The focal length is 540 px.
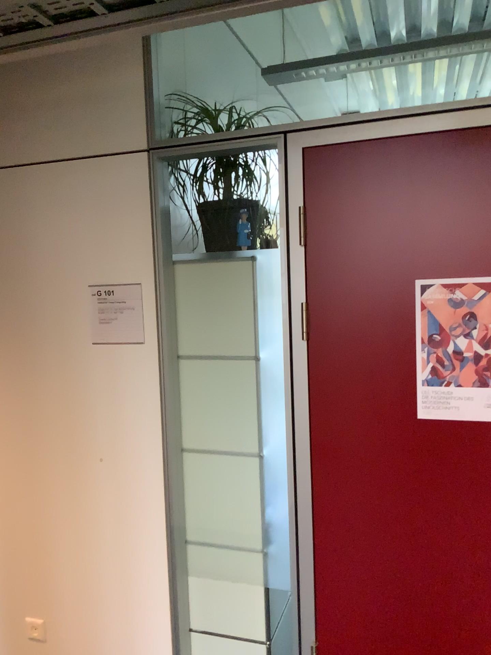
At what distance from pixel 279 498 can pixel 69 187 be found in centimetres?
132

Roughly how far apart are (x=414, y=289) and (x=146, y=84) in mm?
1124

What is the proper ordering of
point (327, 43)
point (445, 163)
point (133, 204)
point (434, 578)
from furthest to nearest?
1. point (327, 43)
2. point (133, 204)
3. point (434, 578)
4. point (445, 163)

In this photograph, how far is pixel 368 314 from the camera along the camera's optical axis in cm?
167

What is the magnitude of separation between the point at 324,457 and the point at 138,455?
677mm

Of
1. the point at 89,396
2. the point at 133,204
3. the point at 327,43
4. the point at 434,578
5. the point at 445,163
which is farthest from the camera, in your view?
the point at 327,43

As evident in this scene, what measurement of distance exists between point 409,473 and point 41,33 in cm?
160

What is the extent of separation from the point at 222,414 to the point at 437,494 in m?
0.76

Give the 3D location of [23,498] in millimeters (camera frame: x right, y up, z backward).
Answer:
(-875, -705, -2145)

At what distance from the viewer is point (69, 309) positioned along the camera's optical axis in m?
2.01

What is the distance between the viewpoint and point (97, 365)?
1.99 metres

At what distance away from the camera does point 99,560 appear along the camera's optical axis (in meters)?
2.05

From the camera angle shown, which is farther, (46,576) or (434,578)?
(46,576)

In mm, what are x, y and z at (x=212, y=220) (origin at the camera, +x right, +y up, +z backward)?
(-123, 382, -2072)

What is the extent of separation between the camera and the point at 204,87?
2.49 metres

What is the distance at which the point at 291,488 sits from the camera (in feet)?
5.88

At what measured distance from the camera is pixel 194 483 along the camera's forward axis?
2.02 m

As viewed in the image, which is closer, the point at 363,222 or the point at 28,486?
the point at 363,222

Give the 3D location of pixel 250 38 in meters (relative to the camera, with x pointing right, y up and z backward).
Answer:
(0.04, 1.63, -3.13)

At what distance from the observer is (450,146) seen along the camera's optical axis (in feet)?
5.12

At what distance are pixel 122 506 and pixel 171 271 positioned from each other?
0.88m

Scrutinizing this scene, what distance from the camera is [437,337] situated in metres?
1.61
